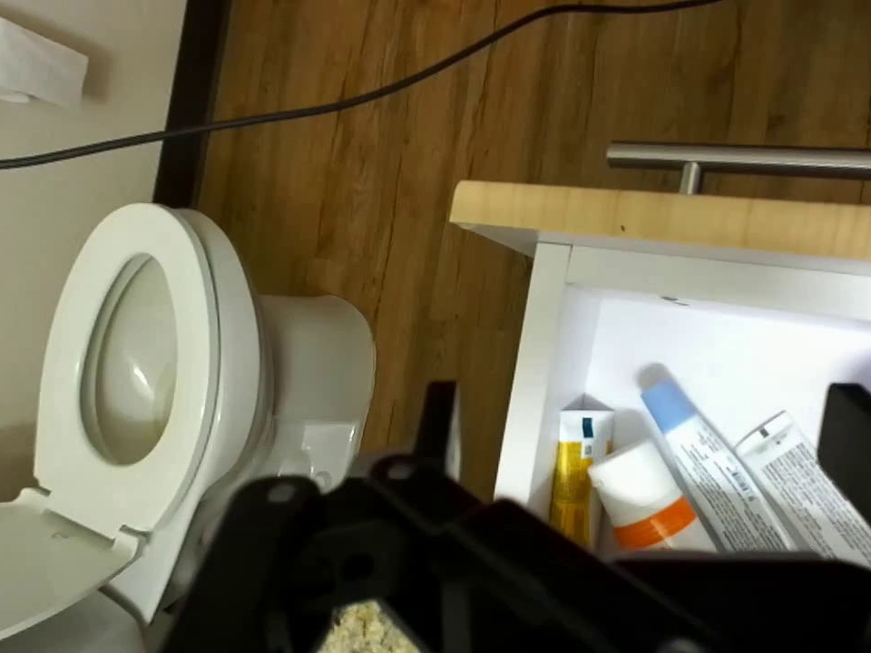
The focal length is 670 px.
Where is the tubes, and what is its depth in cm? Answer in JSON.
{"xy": [723, 481], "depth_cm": 28.4}
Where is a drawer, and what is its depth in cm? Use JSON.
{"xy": [537, 354], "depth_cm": 28.1}
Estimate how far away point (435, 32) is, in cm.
127.8
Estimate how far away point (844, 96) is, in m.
0.966
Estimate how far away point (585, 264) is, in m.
0.279
